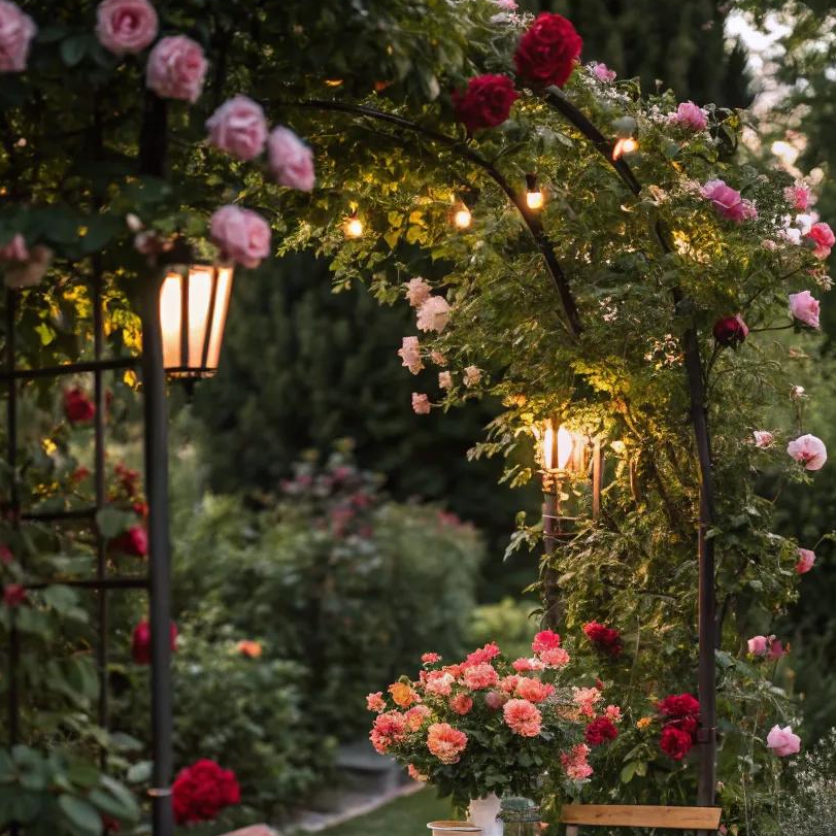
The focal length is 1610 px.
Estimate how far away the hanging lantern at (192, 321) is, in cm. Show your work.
Opposite edges: (198, 264), (188, 379)
Actual span ≈ 26.4 cm
Span in pixels = √((198 - 188)² + (379 - 264)²) = 115 px
Depth = focal length × actual span / span in pixels = 1610 × 26.4 / 115 = 369.6 cm
